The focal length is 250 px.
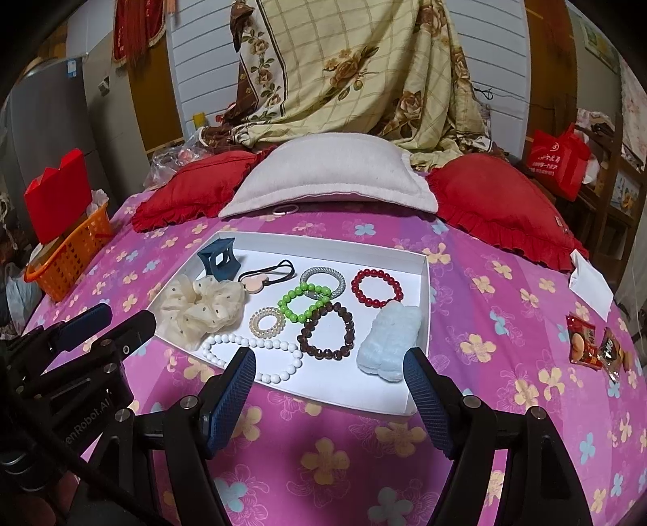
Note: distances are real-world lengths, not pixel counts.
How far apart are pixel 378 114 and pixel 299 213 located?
61.1 centimetres

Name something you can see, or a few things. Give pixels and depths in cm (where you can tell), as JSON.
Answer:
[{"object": "pink flowered bed", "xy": [485, 323], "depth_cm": 25.6}, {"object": "white bead bracelet", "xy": [279, 356]}, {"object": "shallow white tray", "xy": [423, 283]}, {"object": "cream scrunchie", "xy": [201, 307], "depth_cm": 26.4}]

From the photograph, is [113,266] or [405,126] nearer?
[113,266]

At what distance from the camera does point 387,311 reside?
24.6 cm

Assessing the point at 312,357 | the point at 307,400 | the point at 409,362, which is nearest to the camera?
the point at 409,362

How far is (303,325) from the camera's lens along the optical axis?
28.1 centimetres

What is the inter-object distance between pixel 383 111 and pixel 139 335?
3.245ft

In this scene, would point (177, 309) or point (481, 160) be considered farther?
point (481, 160)

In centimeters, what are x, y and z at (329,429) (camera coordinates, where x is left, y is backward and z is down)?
(-0.3, -19.8, 12.7)

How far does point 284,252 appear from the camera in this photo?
0.375 metres

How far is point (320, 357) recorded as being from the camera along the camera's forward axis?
247 millimetres

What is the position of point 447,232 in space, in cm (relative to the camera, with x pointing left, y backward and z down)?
(-20.7, -38.4, -9.4)

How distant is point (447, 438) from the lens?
6.3cm

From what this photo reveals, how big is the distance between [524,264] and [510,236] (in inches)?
2.25

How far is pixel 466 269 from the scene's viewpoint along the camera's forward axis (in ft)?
1.064

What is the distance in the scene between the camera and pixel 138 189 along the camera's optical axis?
125.1 centimetres

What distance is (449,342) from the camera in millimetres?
246

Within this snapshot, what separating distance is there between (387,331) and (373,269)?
0.391 ft
